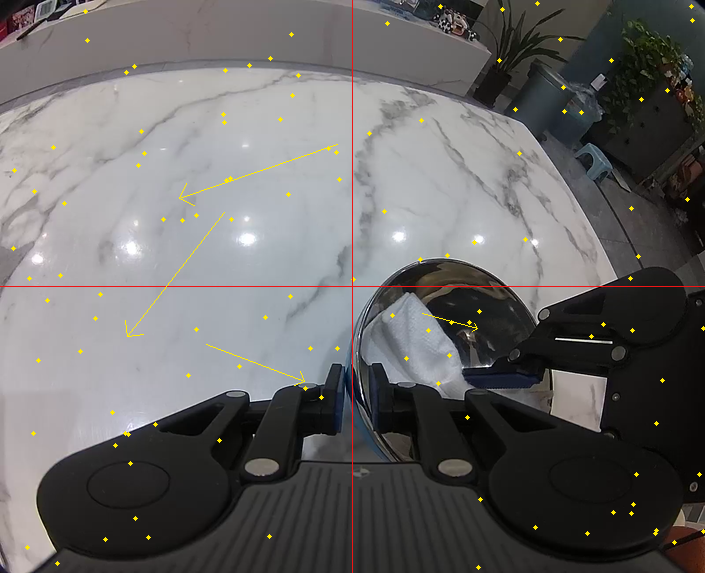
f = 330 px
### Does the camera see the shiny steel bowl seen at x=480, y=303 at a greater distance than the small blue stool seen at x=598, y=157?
No.

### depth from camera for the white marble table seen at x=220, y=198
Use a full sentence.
The image puts the white marble table seen at x=220, y=198 at a depth of 23.9 centimeters.

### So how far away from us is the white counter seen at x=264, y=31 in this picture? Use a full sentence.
The white counter seen at x=264, y=31 lies at roughly 91.3 centimeters from the camera.

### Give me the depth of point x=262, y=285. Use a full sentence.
The estimated depth of point x=262, y=285 from the camera is 22.0 centimeters.

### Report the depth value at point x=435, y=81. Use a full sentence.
Seen from the camera, point x=435, y=81 lies at a depth of 129.8 centimeters.

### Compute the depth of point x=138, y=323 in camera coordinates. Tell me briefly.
The range from the camera to point x=138, y=323 is 17.9 centimeters.

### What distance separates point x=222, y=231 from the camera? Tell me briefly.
Looking through the camera, point x=222, y=231 is about 22.8 centimeters away.

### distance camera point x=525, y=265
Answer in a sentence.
The distance between the camera and point x=525, y=265 comes out to 32.4 centimeters.

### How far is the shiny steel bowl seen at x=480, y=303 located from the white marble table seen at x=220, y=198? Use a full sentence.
Measured in 3D, the distance from the shiny steel bowl seen at x=480, y=303 to the white marble table seen at x=220, y=198 is 20.9 centimeters.

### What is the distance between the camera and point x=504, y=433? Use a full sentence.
From the viewpoint of this photo, point x=504, y=433 is 6.9 centimeters away.

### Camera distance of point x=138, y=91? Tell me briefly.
Point x=138, y=91 sits 26.6 centimeters from the camera.

